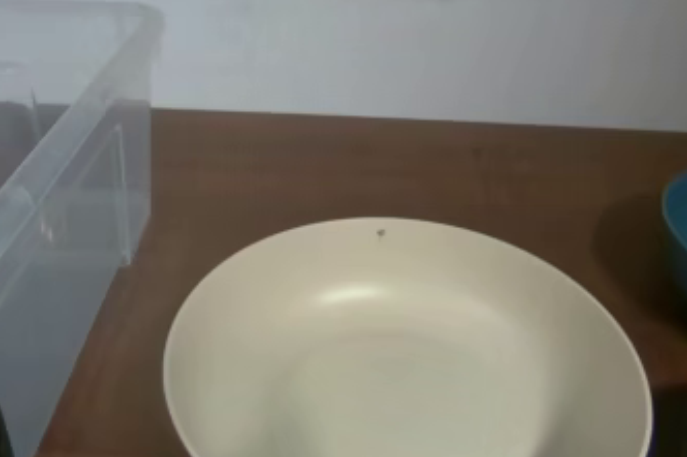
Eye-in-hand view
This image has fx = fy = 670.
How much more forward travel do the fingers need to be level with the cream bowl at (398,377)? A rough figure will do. 8 inches
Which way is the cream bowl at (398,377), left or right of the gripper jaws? Right
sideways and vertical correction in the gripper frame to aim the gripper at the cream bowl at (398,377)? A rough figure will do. Right by 1 inch, down by 6 inches
